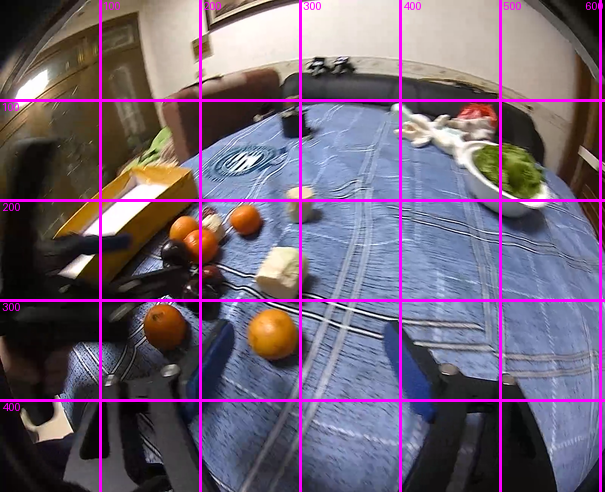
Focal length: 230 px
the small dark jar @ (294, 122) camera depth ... 415 millimeters
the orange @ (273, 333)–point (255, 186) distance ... 228 millimeters
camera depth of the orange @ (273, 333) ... 134 millimeters
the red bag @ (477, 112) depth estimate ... 667 millimeters
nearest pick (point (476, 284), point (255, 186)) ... point (476, 284)
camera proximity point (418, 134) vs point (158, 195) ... point (158, 195)
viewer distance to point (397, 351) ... 92 millimeters
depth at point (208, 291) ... 171 millimeters
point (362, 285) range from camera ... 182 millimeters
